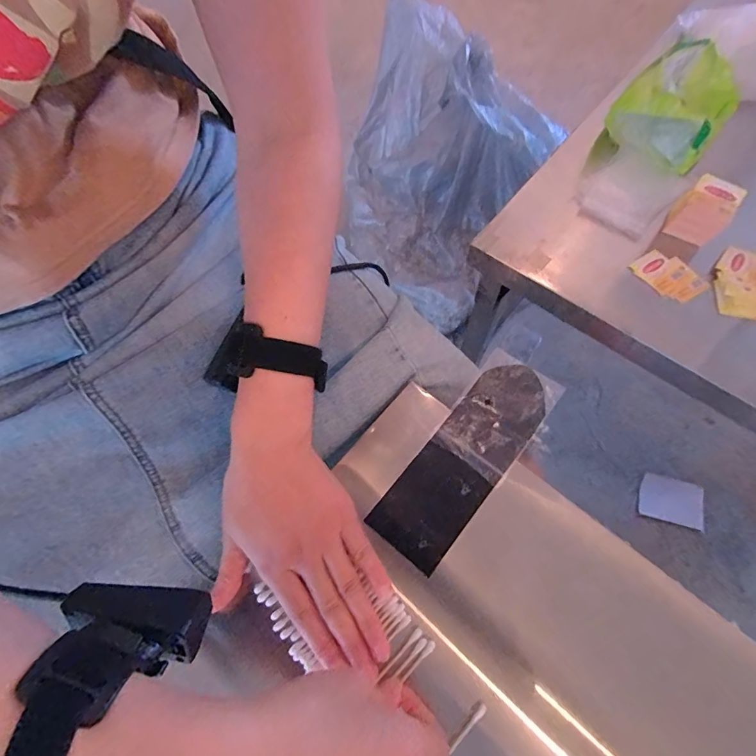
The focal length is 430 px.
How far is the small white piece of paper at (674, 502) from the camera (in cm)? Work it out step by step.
Opposite edges: (637, 492), (704, 510)
Physical size ≈ 12.4 cm
Size in the image = sqrt((704 - 637)^2 + (510 - 492)^2) = 69 px
Depth = focal length * physical size / size in the image = 430 * 12.4 / 69 = 77.3 cm
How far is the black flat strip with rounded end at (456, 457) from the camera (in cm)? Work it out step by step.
Opposite edges: (537, 373), (396, 549)
Physical size ≈ 17.9 cm
Size in the image = sqrt((537 - 396)^2 + (549 - 373)^2) = 226 px
Depth = focal length * physical size / size in the image = 430 * 17.9 / 226 = 34.1 cm
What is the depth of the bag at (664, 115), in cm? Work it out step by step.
Opposite edges: (713, 41), (632, 149)
Physical size ≈ 14.8 cm
Size in the image = sqrt((713 - 632)^2 + (149 - 41)^2) = 135 px
Depth = focal length * physical size / size in the image = 430 * 14.8 / 135 = 47.1 cm
